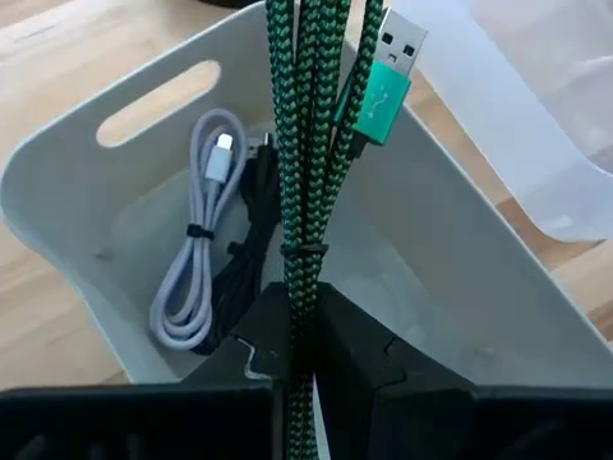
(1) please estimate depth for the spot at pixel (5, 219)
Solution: About 0.126 meters.
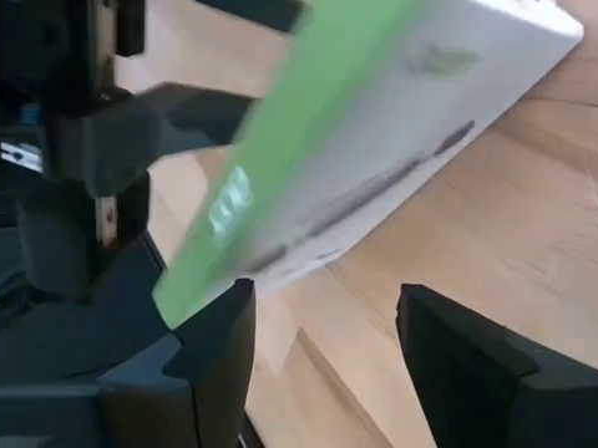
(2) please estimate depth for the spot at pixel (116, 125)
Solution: About 0.117 meters.
